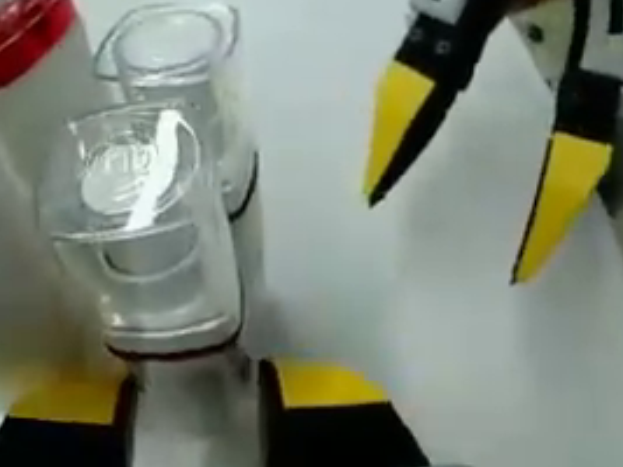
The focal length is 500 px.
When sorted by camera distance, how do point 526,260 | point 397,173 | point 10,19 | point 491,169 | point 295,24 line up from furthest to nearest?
point 295,24, point 491,169, point 397,173, point 526,260, point 10,19

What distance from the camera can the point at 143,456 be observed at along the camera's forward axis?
0.154m

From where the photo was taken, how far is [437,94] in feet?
0.546

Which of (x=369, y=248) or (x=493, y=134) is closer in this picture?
(x=369, y=248)

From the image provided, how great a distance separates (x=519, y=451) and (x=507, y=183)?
0.126 meters

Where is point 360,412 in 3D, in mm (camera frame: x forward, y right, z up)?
(90, 11, -34)

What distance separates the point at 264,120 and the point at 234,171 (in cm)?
15.4

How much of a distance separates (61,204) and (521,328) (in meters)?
0.180

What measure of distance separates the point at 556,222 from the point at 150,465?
15.1 centimetres

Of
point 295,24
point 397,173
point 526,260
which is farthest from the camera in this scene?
point 295,24

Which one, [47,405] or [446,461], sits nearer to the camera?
[47,405]

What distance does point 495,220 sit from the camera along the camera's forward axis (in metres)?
0.220

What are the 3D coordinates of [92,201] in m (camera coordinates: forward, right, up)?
(0.067, -0.031, 0.004)

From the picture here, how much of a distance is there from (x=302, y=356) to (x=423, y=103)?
9.9 cm

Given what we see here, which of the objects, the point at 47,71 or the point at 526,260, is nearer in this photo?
the point at 47,71

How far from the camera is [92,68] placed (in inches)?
4.36

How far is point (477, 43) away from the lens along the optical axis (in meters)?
0.172

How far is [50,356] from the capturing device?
3.98 inches

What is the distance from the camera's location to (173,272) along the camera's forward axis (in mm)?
76

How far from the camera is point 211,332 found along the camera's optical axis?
91 mm

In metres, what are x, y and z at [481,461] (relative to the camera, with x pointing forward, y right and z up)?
(0.158, 0.066, -0.082)

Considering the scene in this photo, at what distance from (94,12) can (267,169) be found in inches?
8.77

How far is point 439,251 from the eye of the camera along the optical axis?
210mm
